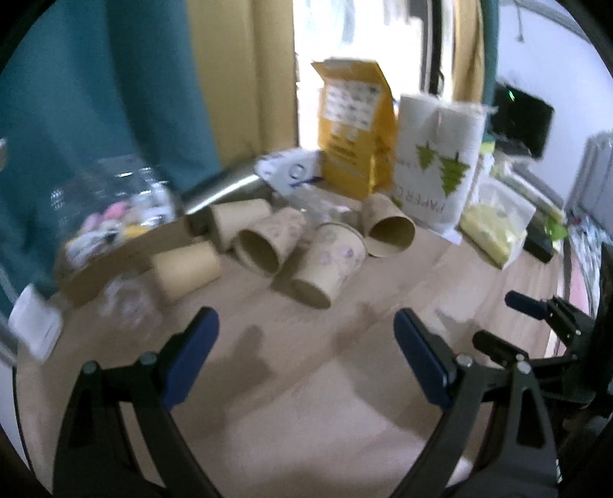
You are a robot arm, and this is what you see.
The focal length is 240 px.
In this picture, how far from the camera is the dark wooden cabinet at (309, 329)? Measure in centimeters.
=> I'd need a view that shows the dark wooden cabinet, and this one doesn't.
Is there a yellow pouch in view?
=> yes
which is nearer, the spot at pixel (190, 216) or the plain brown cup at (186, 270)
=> The plain brown cup at (186, 270) is closer to the camera.
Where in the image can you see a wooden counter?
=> (307, 402)
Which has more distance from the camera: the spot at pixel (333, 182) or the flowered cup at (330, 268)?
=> The spot at pixel (333, 182) is deeper.
